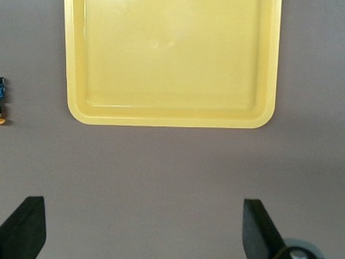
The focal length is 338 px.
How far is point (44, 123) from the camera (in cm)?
58.5
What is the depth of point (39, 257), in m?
0.63
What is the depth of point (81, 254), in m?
0.62
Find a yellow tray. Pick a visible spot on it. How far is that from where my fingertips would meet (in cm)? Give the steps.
Where the fingertips would meet: at (147, 206), depth ~ 16.4 cm
Yellow tray: at (171, 121), depth ~ 54.8 cm
Ahead = object depth - fingertip depth = 54.8 - 16.4 = 38.4 cm
Right of the fingertips ~ 1.4 cm
Down from the fingertips ~ 0.2 cm
Straight-line distance = sqrt(ahead**2 + right**2 + down**2) = sqrt(38.4**2 + 1.4**2 + 0.2**2) = 38.4 cm
